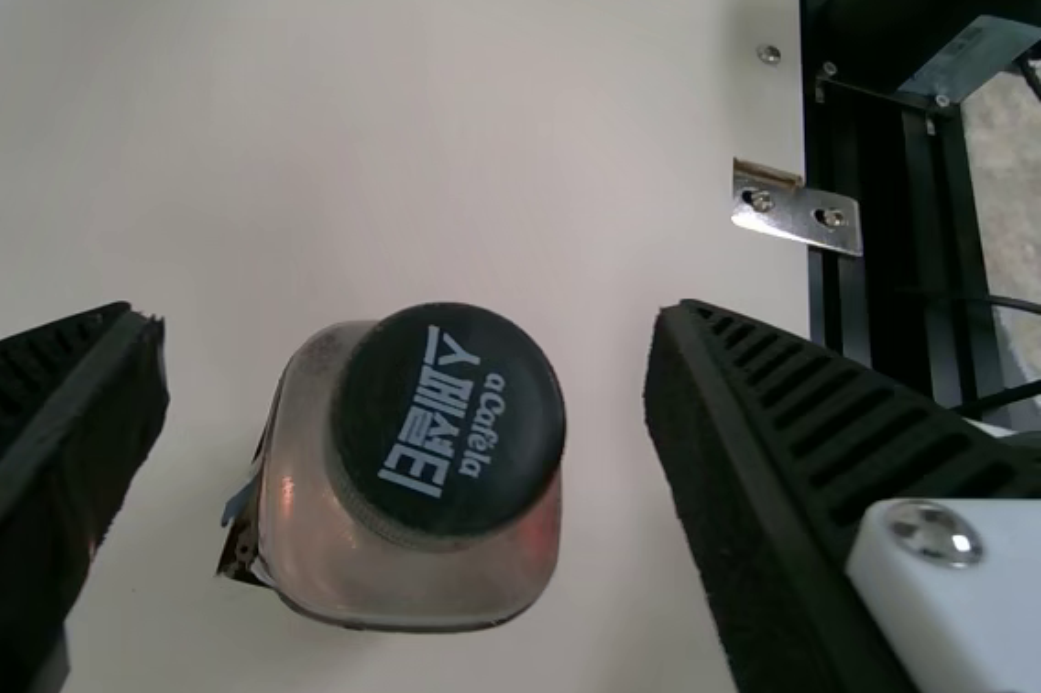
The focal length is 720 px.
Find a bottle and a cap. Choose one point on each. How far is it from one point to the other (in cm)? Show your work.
Bottle: pixel (407, 481), depth ≈ 10.5 cm
Cap: pixel (448, 407), depth ≈ 11.0 cm
Offset across the image ≈ 1.1 cm
Depth offset = 11.0 - 10.5 = 0.5 cm
Straight-line distance = √(offset across the image² + depth offset²) = √(1.1² + 0.5²) = 1.2 cm
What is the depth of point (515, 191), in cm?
33.0
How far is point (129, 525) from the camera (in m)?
0.245
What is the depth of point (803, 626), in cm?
6.5
